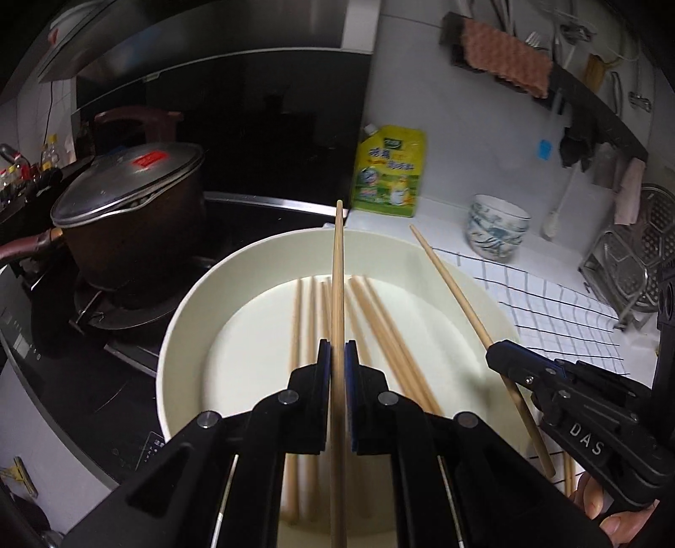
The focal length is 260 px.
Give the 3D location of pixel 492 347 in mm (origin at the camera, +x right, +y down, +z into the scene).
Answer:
(99, 42, 141)

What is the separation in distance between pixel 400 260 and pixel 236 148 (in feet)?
1.207

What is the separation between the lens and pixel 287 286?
0.277 meters

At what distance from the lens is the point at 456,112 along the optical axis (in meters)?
0.371

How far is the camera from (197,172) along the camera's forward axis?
212 millimetres

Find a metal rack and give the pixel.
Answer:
(633, 270)

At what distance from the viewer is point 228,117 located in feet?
1.215

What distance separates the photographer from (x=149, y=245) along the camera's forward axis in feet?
0.619

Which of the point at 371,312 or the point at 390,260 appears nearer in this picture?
the point at 371,312

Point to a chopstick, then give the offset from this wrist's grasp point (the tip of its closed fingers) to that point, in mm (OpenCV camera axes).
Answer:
[338,261], offset (1, -48, 38)

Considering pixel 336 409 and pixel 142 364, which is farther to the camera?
pixel 142 364

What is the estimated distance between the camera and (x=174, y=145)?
21.1 centimetres

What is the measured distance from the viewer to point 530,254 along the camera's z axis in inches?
19.12

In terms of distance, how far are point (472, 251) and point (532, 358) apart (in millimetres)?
375

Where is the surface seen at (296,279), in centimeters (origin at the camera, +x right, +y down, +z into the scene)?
(-4.5, -0.4, 28.5)

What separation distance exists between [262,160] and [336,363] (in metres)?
0.429

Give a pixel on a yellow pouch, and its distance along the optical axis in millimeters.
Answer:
(390, 173), 455 millimeters

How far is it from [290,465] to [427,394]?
0.418ft

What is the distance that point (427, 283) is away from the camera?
0.912ft

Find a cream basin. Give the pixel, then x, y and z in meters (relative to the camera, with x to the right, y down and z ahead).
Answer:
(182,321), at (-0.116, 0.029, 0.167)

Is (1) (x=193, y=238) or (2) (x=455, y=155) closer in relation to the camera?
(1) (x=193, y=238)

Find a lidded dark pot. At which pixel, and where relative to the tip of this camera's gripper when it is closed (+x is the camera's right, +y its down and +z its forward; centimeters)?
[127,219], offset (-17.1, -8.6, 2.4)
